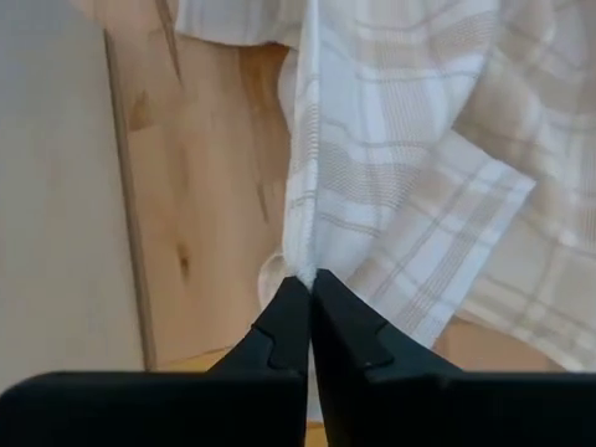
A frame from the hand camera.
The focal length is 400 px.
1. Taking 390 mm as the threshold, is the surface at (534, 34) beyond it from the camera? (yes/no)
No.
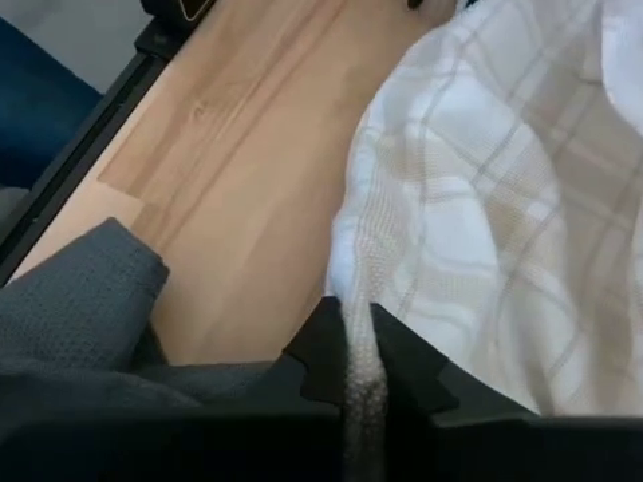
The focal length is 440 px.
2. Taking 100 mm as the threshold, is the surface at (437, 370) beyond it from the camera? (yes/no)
No.
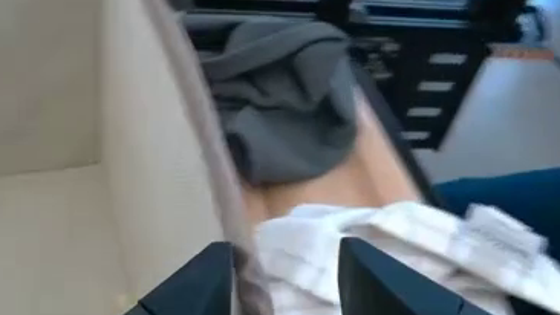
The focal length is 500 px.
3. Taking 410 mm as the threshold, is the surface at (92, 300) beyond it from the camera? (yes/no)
No.
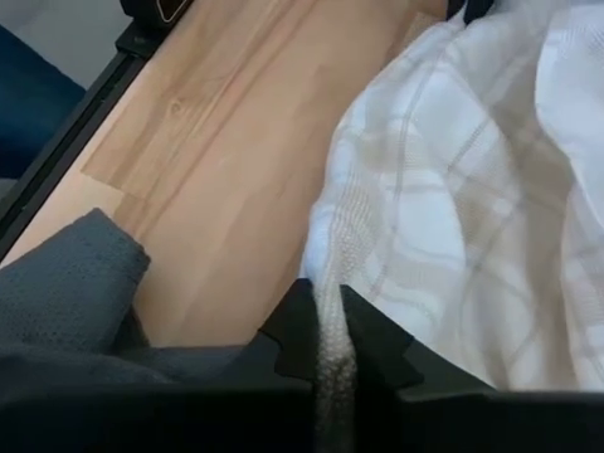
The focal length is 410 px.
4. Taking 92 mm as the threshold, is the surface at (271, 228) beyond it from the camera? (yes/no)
Yes.
